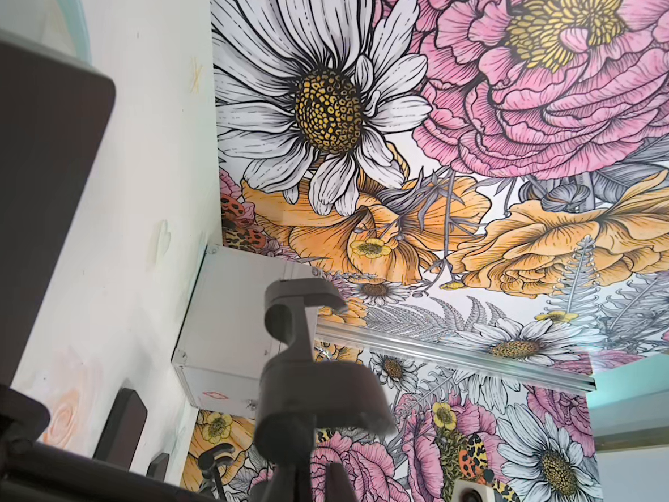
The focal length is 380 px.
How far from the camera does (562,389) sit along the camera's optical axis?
100.5cm

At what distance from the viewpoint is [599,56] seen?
1.170 ft

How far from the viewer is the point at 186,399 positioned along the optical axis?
56.0cm

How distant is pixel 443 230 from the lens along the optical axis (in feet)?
1.89

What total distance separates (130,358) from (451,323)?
0.69 m

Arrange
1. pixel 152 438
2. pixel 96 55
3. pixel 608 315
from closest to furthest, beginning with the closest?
pixel 96 55 → pixel 152 438 → pixel 608 315

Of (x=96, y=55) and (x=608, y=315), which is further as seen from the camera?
(x=608, y=315)

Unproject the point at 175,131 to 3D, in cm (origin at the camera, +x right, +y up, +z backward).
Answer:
(-12.7, 8.8, -30.1)

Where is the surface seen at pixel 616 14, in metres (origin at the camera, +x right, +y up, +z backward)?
(0.224, 0.176, -0.328)

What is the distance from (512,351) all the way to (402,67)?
0.78 m

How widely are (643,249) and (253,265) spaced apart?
555 mm

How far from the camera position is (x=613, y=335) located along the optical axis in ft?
2.67

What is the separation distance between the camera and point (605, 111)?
398mm

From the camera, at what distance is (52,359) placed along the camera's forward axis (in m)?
0.18

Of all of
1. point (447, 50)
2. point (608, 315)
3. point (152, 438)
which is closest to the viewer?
point (447, 50)

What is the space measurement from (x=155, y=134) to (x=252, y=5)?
0.509 ft

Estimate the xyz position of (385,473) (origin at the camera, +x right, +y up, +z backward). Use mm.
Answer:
(108, -453, -811)

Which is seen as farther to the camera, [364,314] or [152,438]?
[364,314]

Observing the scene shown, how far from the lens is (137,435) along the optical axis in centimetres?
31.4

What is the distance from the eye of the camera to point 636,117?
0.40m

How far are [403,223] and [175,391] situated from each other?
38.3cm

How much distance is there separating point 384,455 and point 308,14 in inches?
31.28

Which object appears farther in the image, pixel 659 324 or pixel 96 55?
pixel 659 324
